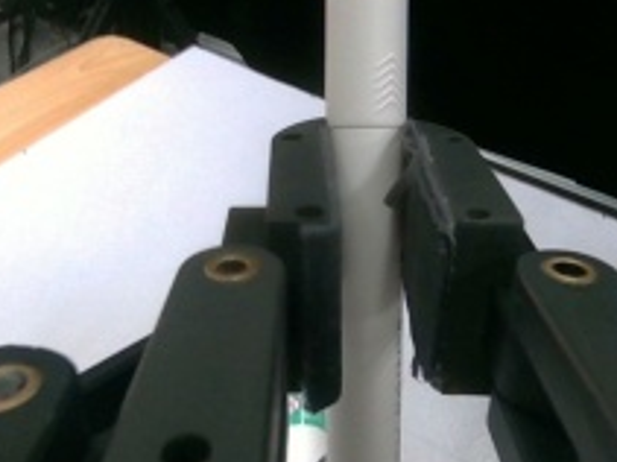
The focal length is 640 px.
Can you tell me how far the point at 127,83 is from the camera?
0.55m

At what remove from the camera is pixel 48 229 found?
1.270 ft

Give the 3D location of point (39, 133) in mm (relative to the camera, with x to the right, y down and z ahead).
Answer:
(-203, -74, 484)

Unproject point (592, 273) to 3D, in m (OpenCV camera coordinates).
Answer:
(0.034, 0.005, 0.075)

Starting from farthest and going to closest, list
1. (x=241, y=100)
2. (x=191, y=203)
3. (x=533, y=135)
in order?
(x=533, y=135) → (x=241, y=100) → (x=191, y=203)

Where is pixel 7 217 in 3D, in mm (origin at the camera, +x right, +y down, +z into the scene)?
(-183, -8, 389)

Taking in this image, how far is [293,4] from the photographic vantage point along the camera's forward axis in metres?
0.96

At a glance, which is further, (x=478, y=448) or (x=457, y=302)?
(x=478, y=448)

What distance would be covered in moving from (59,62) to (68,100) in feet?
0.20

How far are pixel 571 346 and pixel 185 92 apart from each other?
1.599 ft

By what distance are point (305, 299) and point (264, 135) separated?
1.350 feet

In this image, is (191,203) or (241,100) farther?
(241,100)

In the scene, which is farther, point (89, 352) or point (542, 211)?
point (542, 211)

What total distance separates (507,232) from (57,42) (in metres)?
1.86

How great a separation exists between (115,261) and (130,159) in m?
0.10

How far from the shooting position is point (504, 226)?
0.08m

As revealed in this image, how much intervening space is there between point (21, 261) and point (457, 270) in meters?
0.34

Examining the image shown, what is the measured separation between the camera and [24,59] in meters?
1.63

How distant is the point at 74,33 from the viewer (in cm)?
170.0

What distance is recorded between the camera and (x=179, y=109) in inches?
19.62

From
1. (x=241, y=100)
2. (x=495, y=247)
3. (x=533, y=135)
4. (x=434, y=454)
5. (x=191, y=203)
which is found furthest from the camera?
(x=533, y=135)

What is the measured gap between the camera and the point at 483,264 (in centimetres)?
8.4

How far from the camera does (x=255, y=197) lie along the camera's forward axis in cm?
43.4
